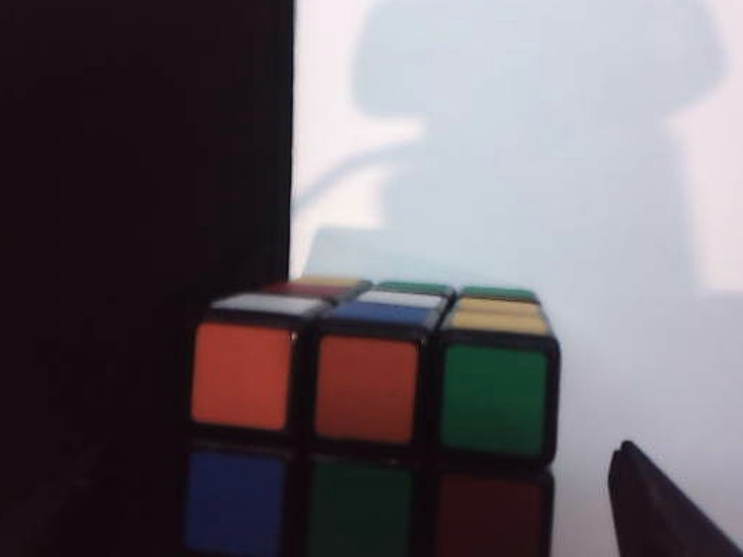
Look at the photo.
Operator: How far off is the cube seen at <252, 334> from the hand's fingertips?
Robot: 3cm
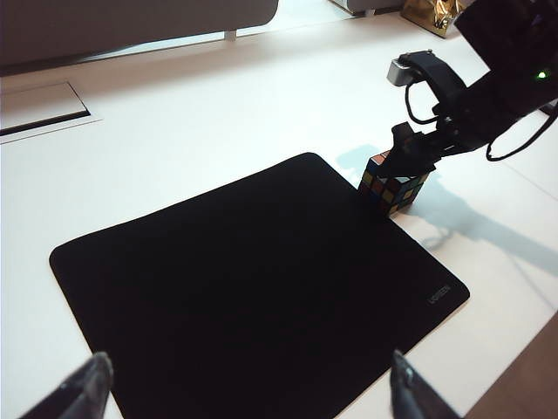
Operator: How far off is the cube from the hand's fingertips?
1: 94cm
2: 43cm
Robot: 2
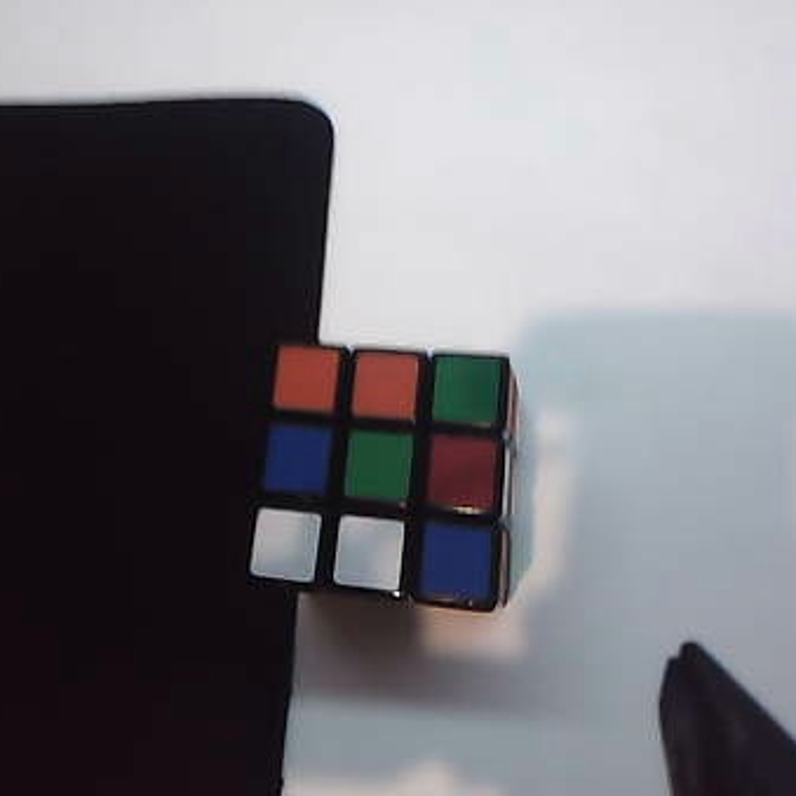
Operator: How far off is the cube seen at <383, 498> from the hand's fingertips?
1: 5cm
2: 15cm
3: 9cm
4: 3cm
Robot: 2
